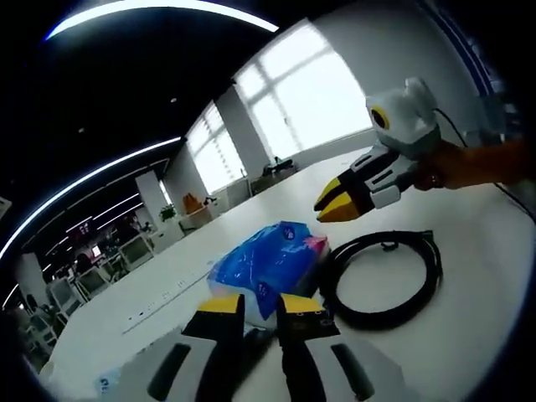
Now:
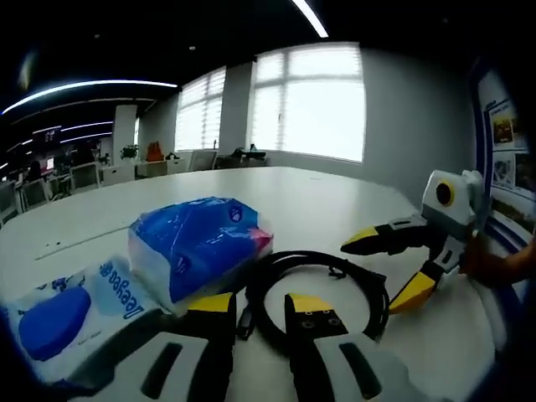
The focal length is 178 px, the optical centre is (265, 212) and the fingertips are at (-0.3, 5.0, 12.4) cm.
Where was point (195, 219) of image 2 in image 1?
[259, 251]
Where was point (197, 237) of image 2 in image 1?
[266, 264]
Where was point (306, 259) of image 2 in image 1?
[360, 245]
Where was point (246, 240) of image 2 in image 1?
[306, 250]
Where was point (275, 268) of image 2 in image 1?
[339, 262]
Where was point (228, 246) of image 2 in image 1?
[293, 261]
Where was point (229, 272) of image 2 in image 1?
[301, 281]
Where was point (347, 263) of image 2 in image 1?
[396, 233]
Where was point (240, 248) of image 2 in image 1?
[303, 258]
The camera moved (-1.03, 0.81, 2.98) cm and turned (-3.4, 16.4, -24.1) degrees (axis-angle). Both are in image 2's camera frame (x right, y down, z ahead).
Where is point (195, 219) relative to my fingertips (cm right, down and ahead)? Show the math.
Match in image 1: (259, 251)
Lens distortion: small
With the camera's turn undone = (259, 251) rotated by (3.4, -16.4, 24.1) degrees = (193, 225)
Parallax in y = 225 - 219 = 6 px, too small to triangulate
Depth: about 14.9 cm
Right of the camera: about -6.2 cm
Down from the camera: about 0.6 cm
Offset = (right, down, depth) - fingertips = (-6.2, 0.6, 14.9) - (-0.3, 5.0, 12.4) = (-5.9, -4.4, 2.5) cm
Between the fingers? no
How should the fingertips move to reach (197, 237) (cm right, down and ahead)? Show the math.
Match in image 1: (266, 264)
Lens distortion: small
With the camera's turn undone = (266, 264) rotated by (3.4, -16.4, 24.1) degrees = (195, 240)
Parallax in y = 240 - 237 = 3 px, too small to triangulate
Depth: about 14.2 cm
Right of the camera: about -5.8 cm
Down from the camera: about 2.2 cm
Offset = (right, down, depth) - fingertips = (-5.8, 2.2, 14.2) - (-0.3, 5.0, 12.4) = (-5.5, -2.8, 1.8) cm
Between the fingers? no
